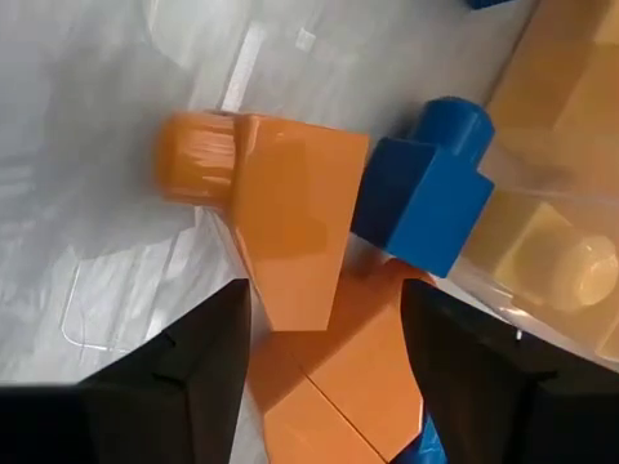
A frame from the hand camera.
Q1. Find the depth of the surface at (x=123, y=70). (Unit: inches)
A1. ~4.6 inches

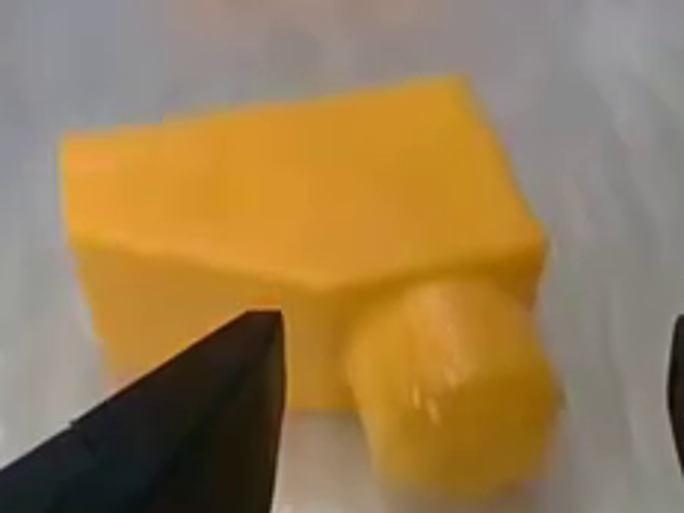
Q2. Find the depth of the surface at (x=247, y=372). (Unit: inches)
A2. ~3.5 inches

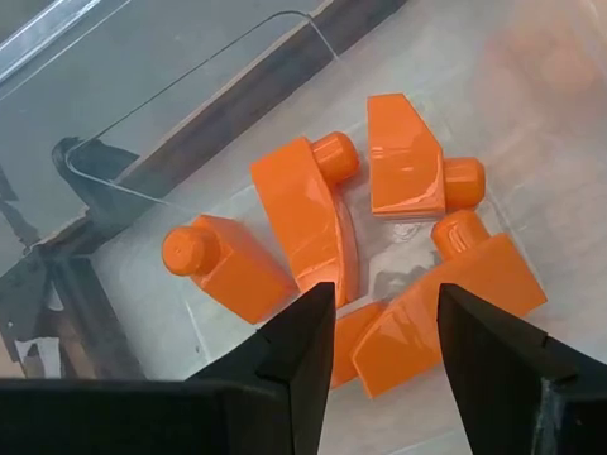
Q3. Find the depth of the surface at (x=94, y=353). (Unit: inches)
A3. ~11.4 inches

